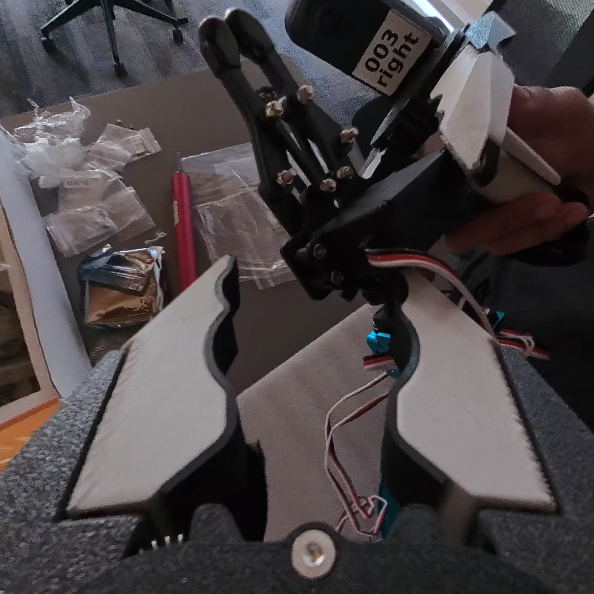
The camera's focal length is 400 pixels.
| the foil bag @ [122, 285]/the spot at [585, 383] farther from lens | foil bag @ [122, 285] |
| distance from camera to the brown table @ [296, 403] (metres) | 0.366 |
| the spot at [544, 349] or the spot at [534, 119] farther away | spot at [534, 119] |
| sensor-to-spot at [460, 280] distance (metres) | 0.114 |
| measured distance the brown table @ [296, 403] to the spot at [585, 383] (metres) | 0.232 |
